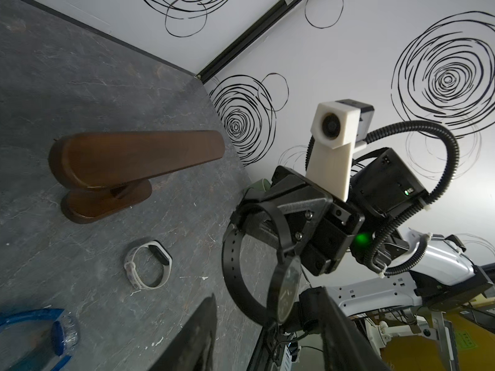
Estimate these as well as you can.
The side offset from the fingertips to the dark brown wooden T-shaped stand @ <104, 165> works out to five inches to the left.
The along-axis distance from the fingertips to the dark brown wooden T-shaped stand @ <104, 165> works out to four inches.
